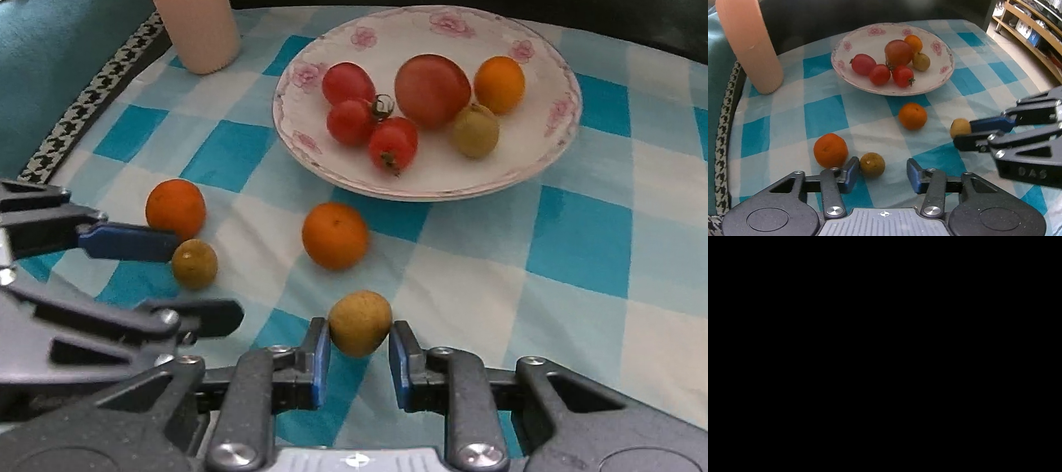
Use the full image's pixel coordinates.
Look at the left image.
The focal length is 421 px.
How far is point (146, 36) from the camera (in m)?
0.330
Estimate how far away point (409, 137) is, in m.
0.205
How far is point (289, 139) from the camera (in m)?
0.216
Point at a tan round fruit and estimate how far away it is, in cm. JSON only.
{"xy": [360, 322], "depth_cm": 13.2}
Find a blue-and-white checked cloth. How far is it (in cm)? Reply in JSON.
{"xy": [608, 293], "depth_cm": 17.1}
